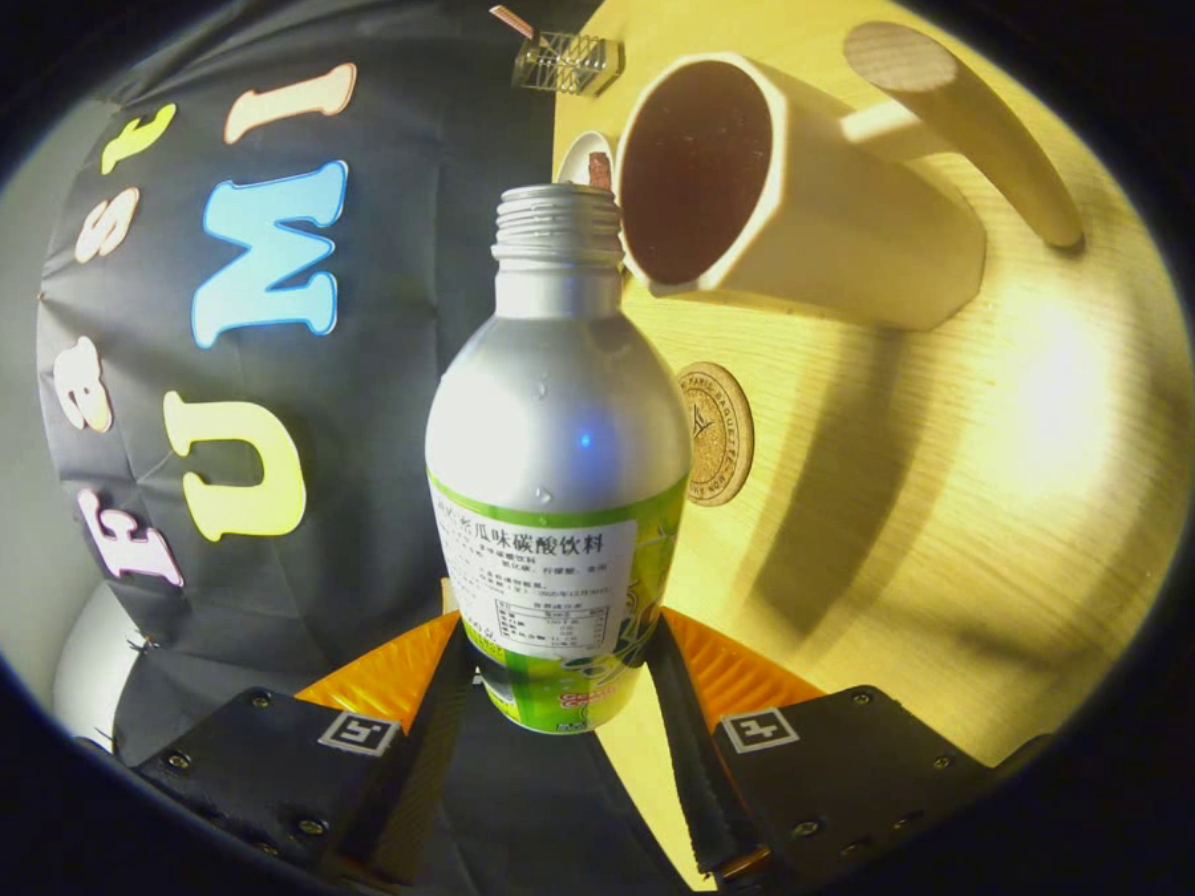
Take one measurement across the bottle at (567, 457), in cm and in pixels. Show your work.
Physical span ≈ 5.5 cm
Endpoints: (429, 482), (689, 436)
Span in pixels = sqrt((689 - 429)^2 + (482 - 436)^2) = 264 px
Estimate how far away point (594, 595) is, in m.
0.090
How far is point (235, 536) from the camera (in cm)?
64.4
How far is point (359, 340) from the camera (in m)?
0.602
